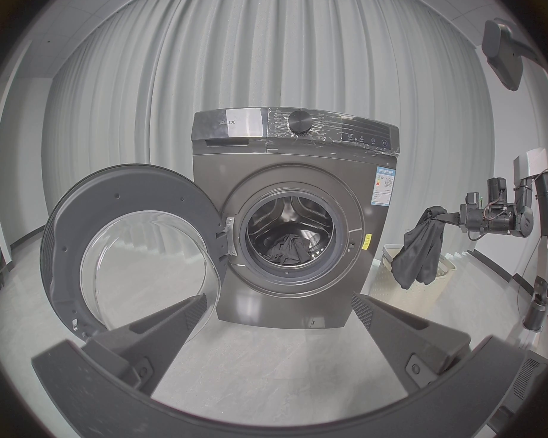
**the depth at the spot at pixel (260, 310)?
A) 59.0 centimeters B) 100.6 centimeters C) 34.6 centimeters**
A) 59.0 centimeters

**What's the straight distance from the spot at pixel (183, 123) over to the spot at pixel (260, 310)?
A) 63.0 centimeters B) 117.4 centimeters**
B) 117.4 centimeters

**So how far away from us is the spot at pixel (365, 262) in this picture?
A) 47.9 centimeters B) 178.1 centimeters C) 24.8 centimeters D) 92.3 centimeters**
A) 47.9 centimeters

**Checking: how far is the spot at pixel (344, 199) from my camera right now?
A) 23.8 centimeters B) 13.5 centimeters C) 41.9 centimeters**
C) 41.9 centimeters

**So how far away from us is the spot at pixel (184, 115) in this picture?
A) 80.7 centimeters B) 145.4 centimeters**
A) 80.7 centimeters

